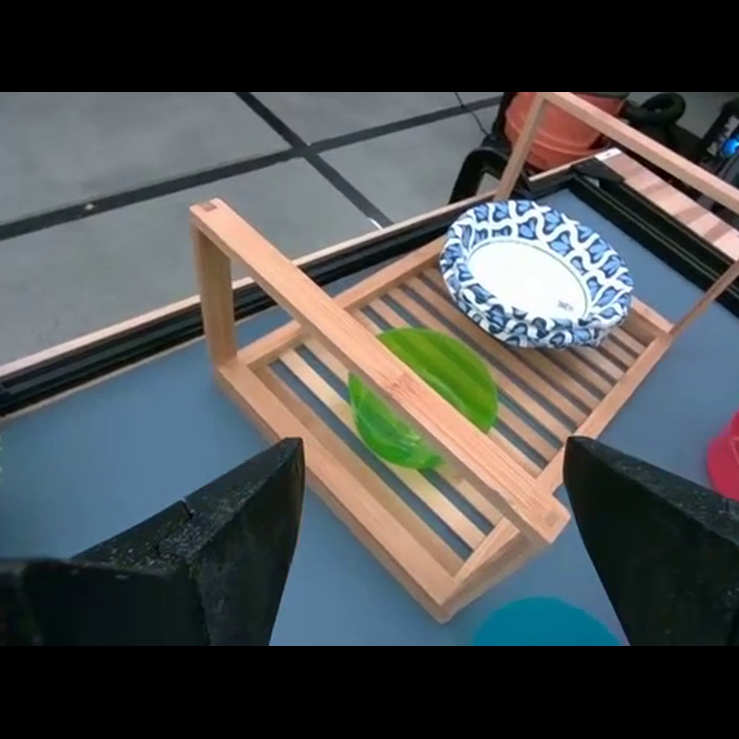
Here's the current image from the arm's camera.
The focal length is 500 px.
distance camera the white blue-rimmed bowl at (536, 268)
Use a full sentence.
The distance from the camera to the white blue-rimmed bowl at (536, 268) is 0.533 meters.
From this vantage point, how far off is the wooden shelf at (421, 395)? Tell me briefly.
The depth of the wooden shelf at (421, 395) is 0.236 meters.
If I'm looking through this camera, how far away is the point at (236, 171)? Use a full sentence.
As far as I can tell, the point at (236, 171) is 2.242 meters from the camera.
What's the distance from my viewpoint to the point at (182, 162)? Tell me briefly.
The point at (182, 162) sits 2.207 meters from the camera.
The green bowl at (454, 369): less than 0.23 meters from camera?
No.
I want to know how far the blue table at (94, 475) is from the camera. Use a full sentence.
The camera is separated from the blue table at (94, 475) by 0.349 meters.
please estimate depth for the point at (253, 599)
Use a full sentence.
The distance between the lens and the point at (253, 599) is 0.077 meters.
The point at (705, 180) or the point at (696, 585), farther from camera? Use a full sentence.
Between the point at (696, 585) and the point at (705, 180), the one that lies farther from the camera is the point at (705, 180).
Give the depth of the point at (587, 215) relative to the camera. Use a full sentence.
Looking through the camera, the point at (587, 215) is about 0.696 meters away.
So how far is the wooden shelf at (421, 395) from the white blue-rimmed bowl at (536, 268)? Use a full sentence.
distance from the wooden shelf at (421, 395) to the white blue-rimmed bowl at (536, 268) is roughly 0.357 meters
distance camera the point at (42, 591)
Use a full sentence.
The distance from the camera to the point at (42, 591) is 0.037 meters.
